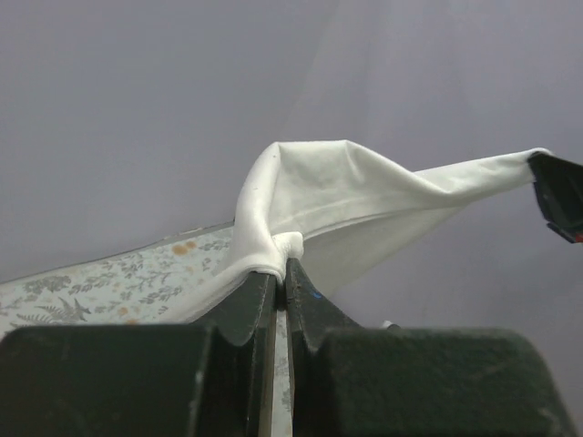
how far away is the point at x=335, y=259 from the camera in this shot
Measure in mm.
about 222mm
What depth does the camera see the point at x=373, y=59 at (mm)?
about 809mm
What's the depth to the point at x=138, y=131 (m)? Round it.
about 0.69m
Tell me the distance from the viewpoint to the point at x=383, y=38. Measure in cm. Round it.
about 78cm
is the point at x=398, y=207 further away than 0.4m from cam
no
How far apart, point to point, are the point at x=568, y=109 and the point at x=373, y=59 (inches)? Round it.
about 15in
